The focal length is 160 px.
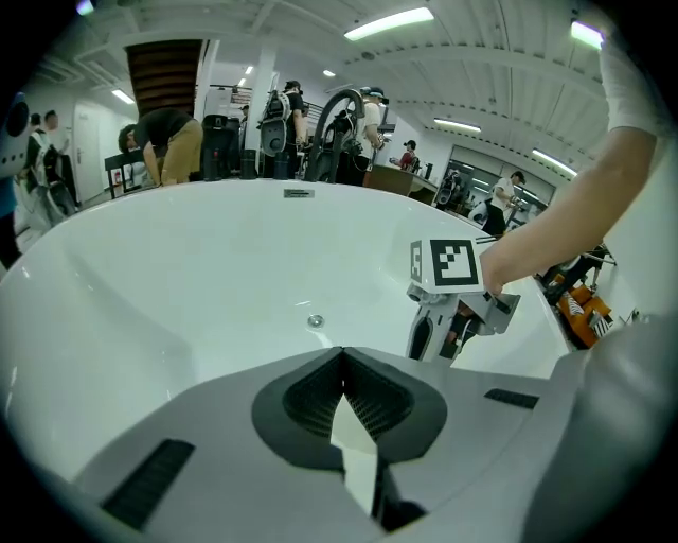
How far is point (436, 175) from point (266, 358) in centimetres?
624.3

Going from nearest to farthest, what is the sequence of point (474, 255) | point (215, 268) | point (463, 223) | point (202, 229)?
point (474, 255) → point (202, 229) → point (215, 268) → point (463, 223)

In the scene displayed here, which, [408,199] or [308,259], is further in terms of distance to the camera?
[408,199]

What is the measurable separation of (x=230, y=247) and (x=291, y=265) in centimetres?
21.4

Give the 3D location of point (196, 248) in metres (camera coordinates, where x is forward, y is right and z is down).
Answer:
(0.335, -0.377, -0.061)

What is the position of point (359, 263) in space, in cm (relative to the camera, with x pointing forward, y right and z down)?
(80.6, 9.8, -4.2)

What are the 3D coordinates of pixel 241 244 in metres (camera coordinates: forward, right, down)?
(0.413, -0.285, -0.079)

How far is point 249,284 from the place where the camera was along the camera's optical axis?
18.65 inches

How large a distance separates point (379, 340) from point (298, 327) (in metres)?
0.31

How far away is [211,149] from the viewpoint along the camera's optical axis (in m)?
1.26

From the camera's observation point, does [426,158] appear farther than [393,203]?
Yes

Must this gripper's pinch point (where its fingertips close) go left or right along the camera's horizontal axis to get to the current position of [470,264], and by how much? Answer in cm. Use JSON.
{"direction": "right", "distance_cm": 13.6}

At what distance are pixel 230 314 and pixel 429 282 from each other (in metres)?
0.56

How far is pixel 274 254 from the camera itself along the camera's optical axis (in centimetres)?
49.6

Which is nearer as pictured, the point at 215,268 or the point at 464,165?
the point at 215,268

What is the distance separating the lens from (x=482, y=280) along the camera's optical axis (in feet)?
0.46

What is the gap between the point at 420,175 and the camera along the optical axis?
1319 mm

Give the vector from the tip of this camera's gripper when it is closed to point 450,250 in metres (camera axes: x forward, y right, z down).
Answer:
(0.046, 0.114, -0.077)

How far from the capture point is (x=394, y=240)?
2.992ft

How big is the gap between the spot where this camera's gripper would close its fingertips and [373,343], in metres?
0.51

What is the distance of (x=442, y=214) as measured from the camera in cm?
74.5

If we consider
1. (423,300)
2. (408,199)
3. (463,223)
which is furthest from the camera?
(408,199)

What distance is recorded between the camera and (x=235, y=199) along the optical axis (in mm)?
359

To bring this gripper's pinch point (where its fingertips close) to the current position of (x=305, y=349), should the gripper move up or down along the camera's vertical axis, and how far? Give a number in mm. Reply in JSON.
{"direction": "down", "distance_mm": 200}

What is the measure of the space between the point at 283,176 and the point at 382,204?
507 mm

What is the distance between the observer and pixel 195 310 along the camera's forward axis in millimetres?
377

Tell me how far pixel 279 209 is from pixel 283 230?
68 mm
